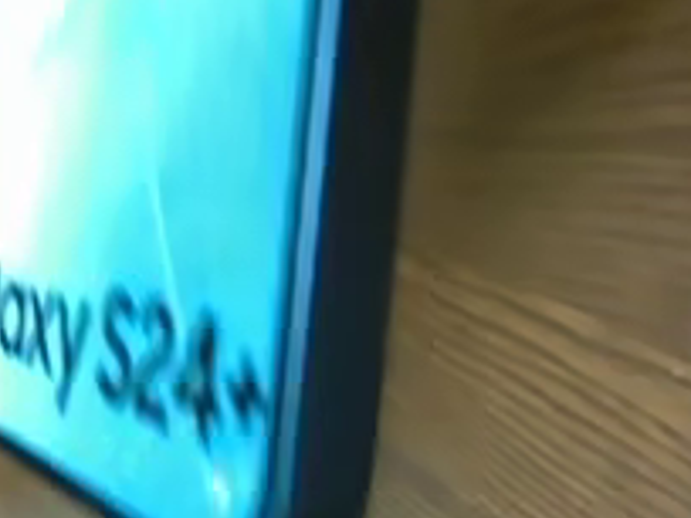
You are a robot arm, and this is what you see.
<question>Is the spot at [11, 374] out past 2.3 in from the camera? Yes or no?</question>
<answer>Yes.</answer>
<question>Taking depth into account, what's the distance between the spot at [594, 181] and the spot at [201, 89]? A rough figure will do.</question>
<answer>12 in.</answer>
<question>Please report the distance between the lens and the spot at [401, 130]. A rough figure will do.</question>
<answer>3 in.</answer>
